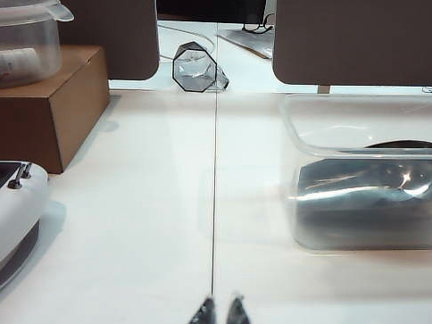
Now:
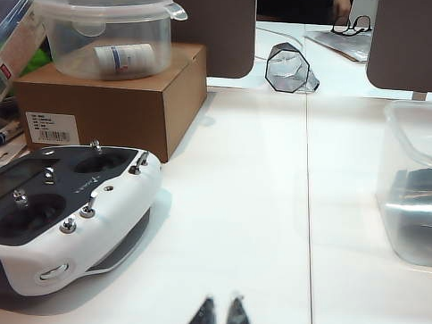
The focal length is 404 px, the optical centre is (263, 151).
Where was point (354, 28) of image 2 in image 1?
[265, 25]
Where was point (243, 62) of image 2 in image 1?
[147, 62]
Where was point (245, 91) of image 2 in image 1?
[152, 92]
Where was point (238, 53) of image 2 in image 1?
[141, 53]
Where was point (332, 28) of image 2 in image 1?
[243, 26]
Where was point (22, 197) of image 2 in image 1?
out of view
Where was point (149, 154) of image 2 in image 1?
[33, 166]
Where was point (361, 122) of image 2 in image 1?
[270, 118]
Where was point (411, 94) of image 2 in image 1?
[316, 87]
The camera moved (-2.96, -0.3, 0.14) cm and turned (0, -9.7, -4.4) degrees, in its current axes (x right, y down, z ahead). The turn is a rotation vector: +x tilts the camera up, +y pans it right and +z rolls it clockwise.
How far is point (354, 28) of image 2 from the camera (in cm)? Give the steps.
Same point in image 1: (265, 25)
Lens distortion: small
Without the rotation = (265, 25) rotated by (0, 9.7, 4.4) degrees = (344, 26)
Parallax in x = 344 − 354 = -10 px
Pixels from centre = 344 − 263 = 81 px
Depth = (focal length × move right − pixels from centre × move ahead) / parallax = (404 × (-2.96) − 81 × 0.14) / (-10) = (-1195.84 − 11.34) / (-10) = -1207.18 / (-10) = 120.7 cm
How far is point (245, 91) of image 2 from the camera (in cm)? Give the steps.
Same point in image 1: (152, 92)
Lens distortion: small
Without the rotation = (152, 92) rotated by (0, 9.7, 4.4) degrees = (228, 88)
Parallax in x = 228 − 245 = -17 px
Pixels from centre = 228 − 263 = -35 px
Depth = (focal length × move right − pixels from centre × move ahead) / parallax = (404 × (-2.96) − (-35) × 0.14) / (-17) = (-1195.84 − (-4.9)) / (-17) = -1190.94 / (-17) = 70.1 cm
